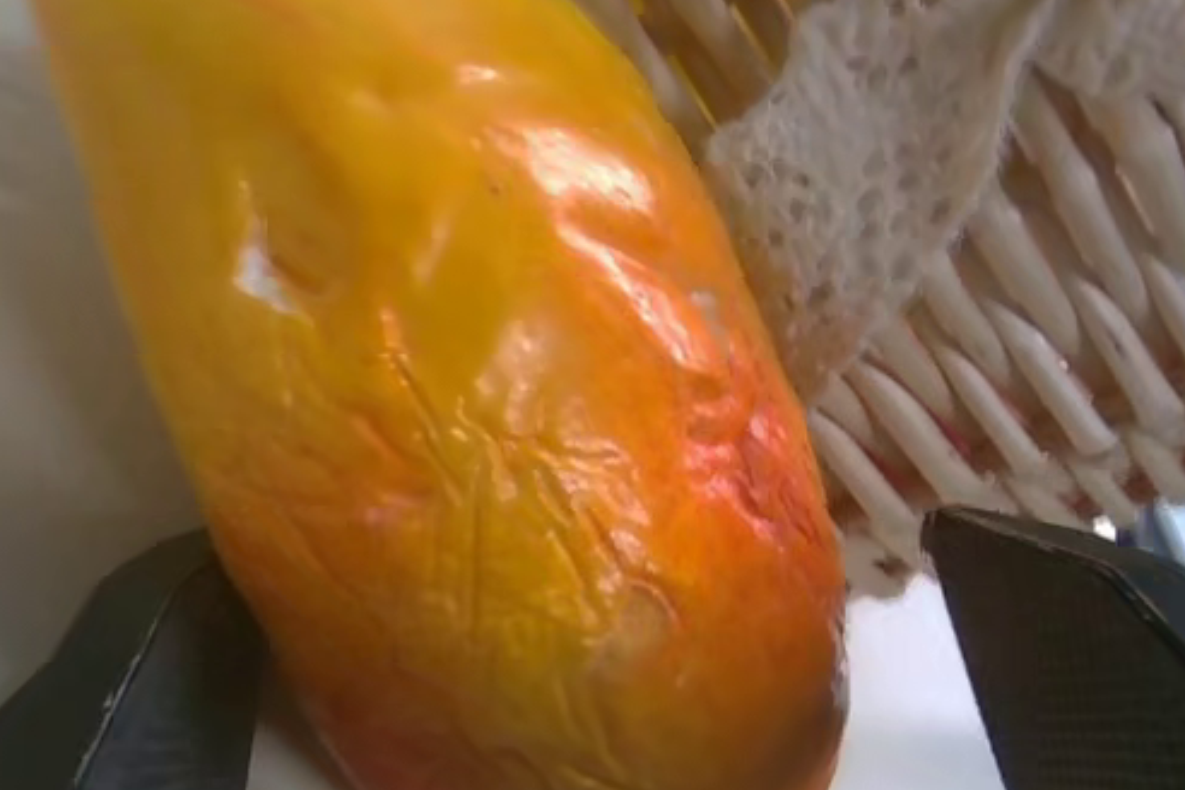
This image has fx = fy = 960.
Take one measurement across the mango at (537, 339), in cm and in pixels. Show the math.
True size ≈ 4.6 cm
Endpoints: (193, 480), (733, 260)
Size in the image = √((733 − 193)² + (480 − 260)²) = 583 px
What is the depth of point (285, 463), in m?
0.064
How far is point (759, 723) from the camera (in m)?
0.073
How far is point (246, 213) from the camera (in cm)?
6.3
